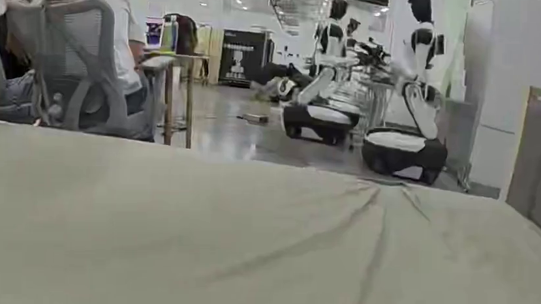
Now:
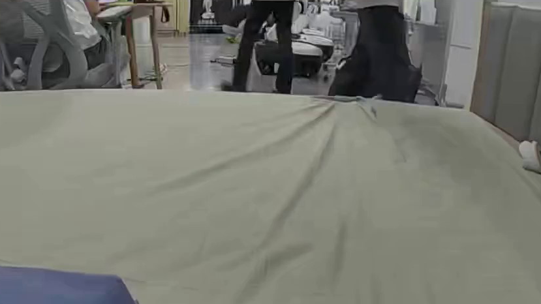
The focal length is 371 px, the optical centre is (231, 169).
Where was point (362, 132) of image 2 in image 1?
[411, 224]
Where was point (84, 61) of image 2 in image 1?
[124, 107]
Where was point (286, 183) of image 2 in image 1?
[348, 279]
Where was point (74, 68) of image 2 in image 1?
[114, 112]
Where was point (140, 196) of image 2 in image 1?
[202, 280]
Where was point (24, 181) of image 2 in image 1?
[72, 243]
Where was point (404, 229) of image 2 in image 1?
out of view
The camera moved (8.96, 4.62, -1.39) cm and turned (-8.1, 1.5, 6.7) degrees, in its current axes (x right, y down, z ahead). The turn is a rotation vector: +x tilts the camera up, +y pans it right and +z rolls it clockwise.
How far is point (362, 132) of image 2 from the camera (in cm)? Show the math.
Match in image 1: (411, 224)
Lens distortion: too large to triangulate
Depth by eye ≈ 76.9 cm
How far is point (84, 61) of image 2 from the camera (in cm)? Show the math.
Match in image 1: (124, 107)
Lens distortion: too large to triangulate
Depth by eye ≈ 140.2 cm
